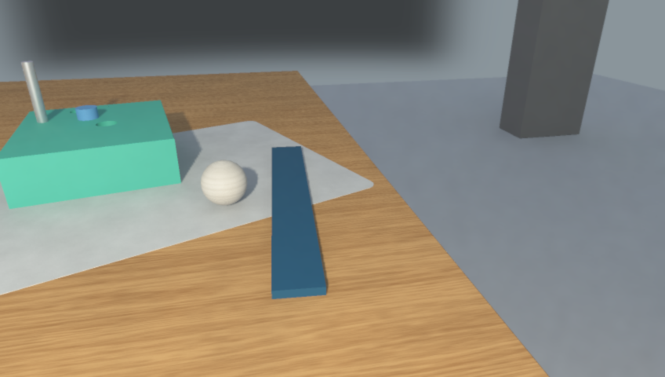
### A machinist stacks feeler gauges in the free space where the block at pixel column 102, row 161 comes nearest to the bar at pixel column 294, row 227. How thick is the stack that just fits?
around 89 millimetres

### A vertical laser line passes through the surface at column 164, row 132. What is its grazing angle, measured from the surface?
around 90°

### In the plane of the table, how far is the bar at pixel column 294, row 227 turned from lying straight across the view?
around 83°

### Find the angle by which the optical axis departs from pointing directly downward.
around 66°

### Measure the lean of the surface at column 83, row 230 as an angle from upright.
around 90°

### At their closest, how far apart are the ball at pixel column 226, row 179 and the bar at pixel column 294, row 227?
around 23 millimetres

